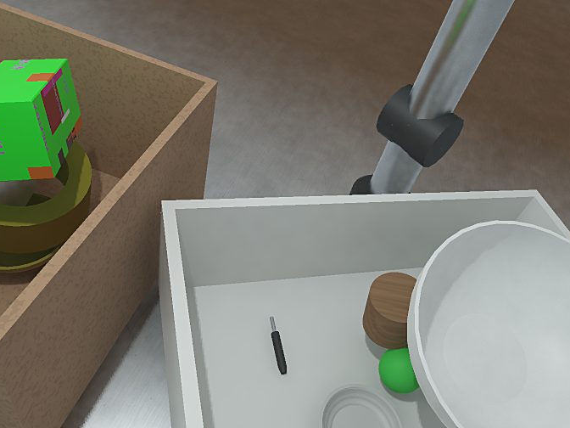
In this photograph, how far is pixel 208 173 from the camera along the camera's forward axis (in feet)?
2.041

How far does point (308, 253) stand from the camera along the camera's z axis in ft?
1.656

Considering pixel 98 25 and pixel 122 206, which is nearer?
pixel 122 206

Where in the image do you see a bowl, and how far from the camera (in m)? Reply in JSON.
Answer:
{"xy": [528, 335], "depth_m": 0.443}

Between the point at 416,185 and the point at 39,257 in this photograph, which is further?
the point at 416,185

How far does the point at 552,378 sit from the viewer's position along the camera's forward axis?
42.3 centimetres

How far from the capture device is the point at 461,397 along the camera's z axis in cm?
40.8

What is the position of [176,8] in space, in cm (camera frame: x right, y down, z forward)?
(-20.0, -37.7, 90.3)

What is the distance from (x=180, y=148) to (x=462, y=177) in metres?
0.467

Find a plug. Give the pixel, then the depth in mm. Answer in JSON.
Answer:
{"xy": [278, 348], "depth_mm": 463}

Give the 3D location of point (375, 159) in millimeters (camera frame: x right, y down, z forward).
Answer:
(132, -80, 716)

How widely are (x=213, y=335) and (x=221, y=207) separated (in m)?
0.130

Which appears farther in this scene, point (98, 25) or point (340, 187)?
point (98, 25)

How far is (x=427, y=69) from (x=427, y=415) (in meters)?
0.330

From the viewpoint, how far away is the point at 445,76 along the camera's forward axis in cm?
46.8

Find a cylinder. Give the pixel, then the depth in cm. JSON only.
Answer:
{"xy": [388, 310], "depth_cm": 42.8}

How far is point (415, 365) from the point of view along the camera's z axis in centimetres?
35.5

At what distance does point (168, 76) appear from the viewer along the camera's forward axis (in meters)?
0.465

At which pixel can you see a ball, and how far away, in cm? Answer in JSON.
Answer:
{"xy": [398, 371], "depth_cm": 44.0}

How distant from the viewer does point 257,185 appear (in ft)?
2.053

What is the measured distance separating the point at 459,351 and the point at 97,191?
415mm
